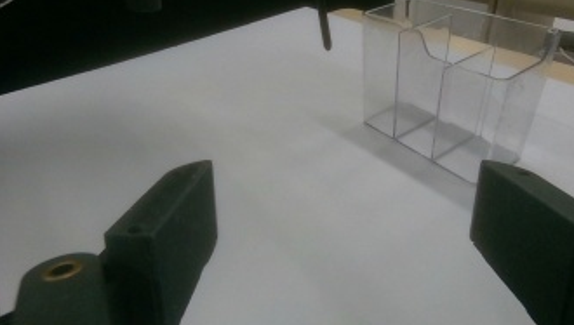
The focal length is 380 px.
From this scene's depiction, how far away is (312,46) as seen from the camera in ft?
1.703

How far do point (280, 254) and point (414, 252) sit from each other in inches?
3.32

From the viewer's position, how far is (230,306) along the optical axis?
0.219m

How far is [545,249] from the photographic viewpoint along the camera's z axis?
7.3 centimetres

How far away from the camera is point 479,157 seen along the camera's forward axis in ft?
0.844

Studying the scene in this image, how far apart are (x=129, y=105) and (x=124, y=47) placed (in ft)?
1.776

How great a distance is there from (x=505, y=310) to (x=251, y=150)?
225 millimetres

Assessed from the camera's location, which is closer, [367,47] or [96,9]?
[367,47]

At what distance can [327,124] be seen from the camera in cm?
35.9

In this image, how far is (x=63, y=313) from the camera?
0.180 feet

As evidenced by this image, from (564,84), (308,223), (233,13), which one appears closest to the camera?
(308,223)

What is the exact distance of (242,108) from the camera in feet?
1.317

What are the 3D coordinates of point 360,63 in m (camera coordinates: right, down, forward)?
(0.092, -0.122, 0.460)

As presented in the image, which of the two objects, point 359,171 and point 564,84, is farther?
point 564,84

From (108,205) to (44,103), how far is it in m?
0.239

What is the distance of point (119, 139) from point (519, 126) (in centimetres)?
34.8

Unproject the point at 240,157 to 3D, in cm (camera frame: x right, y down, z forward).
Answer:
(-4.0, -0.5, 33.3)

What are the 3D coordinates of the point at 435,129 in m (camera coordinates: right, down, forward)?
(0.112, -0.025, 0.277)

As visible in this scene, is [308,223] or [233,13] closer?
[308,223]

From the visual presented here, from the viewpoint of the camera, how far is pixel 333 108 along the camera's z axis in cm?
38.2

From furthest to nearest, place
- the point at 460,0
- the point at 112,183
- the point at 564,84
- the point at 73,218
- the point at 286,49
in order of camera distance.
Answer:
1. the point at 460,0
2. the point at 286,49
3. the point at 564,84
4. the point at 112,183
5. the point at 73,218

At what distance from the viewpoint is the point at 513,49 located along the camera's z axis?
25.9 centimetres

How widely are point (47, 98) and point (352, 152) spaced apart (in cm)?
38.1
